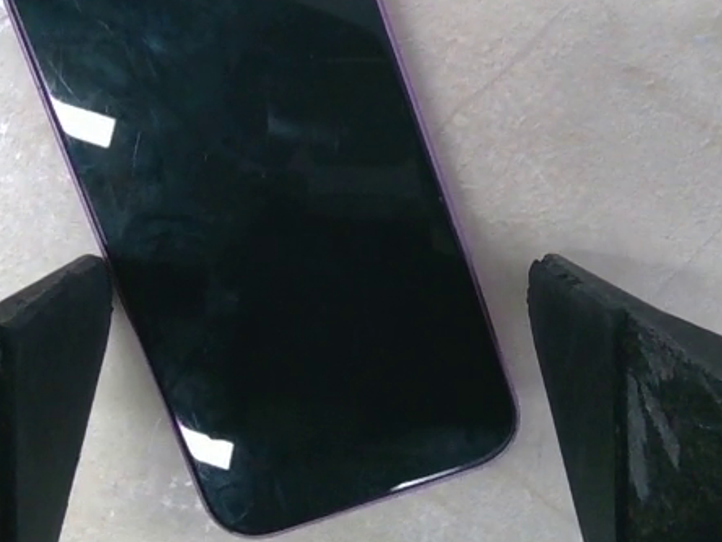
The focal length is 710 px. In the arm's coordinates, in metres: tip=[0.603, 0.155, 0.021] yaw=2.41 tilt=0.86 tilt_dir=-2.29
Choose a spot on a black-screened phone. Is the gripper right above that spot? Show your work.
Black-screened phone: at (249, 160)
Going straight down, the gripper lands at: (319, 267)
Offset right in the picture ≈ -0.014 m
Offset up in the picture ≈ 0.023 m
Picture right, in the arm's axes = (cos(yaw), sin(yaw)) = (cos(2.41), sin(2.41)) = (-0.744, 0.668)
Picture up, in the arm's axes = (-sin(yaw), cos(yaw)) = (-0.668, -0.744)
Move = offset right × picture right + offset up × picture up = -0.014 × (-0.744, 0.668) + 0.023 × (-0.668, -0.744) = (-0.005, -0.026) m
Target = tip + move = (0.603, 0.155) + (-0.005, -0.026) = (0.598, 0.129) m
Length of the move = √((-0.005)² + (-0.026)²) = 0.026 m
Lined up (within 0.02 m)? 0.026 ≥ 0.02, so no
